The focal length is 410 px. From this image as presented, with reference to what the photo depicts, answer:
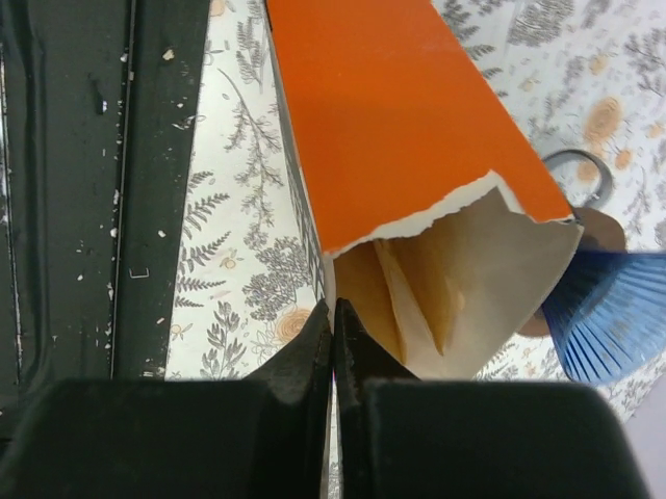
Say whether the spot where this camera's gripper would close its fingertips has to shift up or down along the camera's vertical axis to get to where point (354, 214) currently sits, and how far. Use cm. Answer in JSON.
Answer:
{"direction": "up", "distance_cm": 2.7}

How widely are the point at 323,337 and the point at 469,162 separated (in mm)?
54

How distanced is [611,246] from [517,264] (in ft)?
0.66

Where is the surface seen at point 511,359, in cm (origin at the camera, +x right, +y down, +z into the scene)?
(20.9, 12.6, 48.5)

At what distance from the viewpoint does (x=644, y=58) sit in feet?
1.12

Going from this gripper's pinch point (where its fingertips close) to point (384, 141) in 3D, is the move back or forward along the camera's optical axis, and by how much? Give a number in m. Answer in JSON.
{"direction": "back", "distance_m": 0.054}

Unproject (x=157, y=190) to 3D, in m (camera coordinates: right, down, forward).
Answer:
(-0.123, -0.043, 0.278)

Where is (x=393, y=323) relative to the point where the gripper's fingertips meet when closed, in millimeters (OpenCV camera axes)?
(26, 11, 27)

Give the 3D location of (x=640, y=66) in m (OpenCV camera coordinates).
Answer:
(0.259, -0.161, 0.344)

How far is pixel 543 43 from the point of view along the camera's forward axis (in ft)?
1.01

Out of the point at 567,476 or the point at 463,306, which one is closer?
the point at 567,476

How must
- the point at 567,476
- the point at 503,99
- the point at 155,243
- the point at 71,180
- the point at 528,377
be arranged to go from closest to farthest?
the point at 567,476
the point at 71,180
the point at 155,243
the point at 503,99
the point at 528,377

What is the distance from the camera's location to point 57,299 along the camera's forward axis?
0.29m

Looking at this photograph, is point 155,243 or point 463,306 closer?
point 463,306

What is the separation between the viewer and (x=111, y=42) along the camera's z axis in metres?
0.23

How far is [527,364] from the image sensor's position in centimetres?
50.0

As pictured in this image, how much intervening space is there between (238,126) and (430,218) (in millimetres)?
222

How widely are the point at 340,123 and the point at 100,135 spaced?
217mm

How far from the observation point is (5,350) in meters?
0.30

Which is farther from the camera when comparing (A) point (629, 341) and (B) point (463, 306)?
(A) point (629, 341)

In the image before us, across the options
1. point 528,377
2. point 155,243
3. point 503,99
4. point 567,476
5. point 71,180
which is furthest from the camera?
point 528,377

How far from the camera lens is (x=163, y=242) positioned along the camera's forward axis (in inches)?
11.69

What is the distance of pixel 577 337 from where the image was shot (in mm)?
229

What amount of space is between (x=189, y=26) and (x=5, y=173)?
0.14 m

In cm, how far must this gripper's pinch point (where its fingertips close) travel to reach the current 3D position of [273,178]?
17.2

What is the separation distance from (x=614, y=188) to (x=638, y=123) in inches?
2.51

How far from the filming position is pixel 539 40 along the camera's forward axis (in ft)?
1.01
